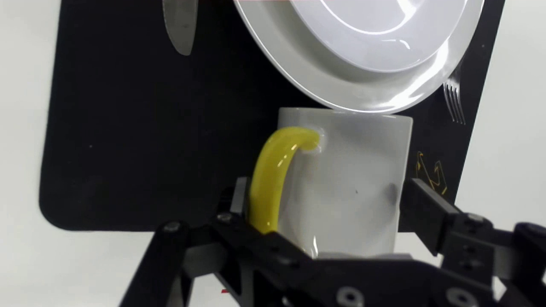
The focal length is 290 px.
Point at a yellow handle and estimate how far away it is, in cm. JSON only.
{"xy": [291, 137], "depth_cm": 15.4}
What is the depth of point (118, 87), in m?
0.171
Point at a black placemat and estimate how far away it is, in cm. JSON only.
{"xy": [162, 123], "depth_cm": 18.4}
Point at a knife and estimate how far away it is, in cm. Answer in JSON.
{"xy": [186, 18], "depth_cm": 18.0}
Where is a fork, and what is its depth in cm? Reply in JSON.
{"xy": [454, 84], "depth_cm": 28.8}
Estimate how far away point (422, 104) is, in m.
0.277
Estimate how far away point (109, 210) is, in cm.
18.0
